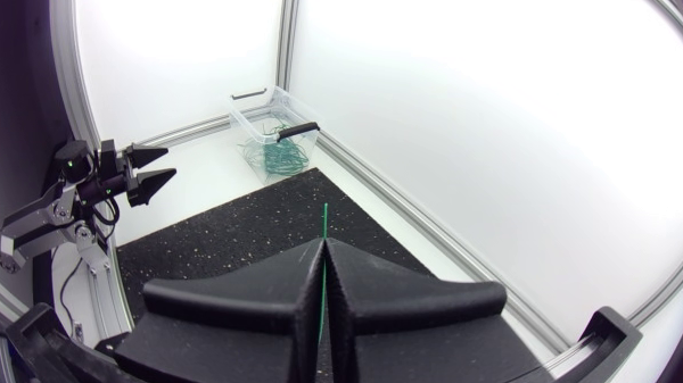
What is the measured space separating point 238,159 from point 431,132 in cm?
54.8

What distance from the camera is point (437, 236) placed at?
0.610 m

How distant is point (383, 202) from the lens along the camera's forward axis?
2.306ft

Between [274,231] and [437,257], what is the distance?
0.394 m

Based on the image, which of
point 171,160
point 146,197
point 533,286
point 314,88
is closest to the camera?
point 146,197

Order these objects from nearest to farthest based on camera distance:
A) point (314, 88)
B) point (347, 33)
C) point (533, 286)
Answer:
point (533, 286), point (347, 33), point (314, 88)

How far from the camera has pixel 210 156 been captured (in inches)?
28.36

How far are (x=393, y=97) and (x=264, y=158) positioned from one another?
1.163ft

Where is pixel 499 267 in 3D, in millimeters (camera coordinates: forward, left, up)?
(540, -394, -195)

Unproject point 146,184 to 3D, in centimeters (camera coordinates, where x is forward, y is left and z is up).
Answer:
(34.6, 32.7, 0.6)

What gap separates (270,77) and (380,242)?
706mm

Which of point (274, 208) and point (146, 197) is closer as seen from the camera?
point (146, 197)

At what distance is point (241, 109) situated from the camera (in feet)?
2.857

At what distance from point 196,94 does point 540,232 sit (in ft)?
3.388

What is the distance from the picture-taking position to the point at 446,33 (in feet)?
1.419

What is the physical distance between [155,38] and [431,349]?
844mm

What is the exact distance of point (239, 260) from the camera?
1.600 ft

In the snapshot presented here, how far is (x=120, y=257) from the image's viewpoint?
40.1 centimetres

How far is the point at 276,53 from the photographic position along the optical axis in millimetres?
820

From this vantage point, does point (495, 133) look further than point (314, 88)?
No

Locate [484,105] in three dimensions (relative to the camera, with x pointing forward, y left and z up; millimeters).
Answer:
(445, -291, 169)

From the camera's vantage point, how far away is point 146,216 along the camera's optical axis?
0.509m

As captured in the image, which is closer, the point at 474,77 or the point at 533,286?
the point at 474,77
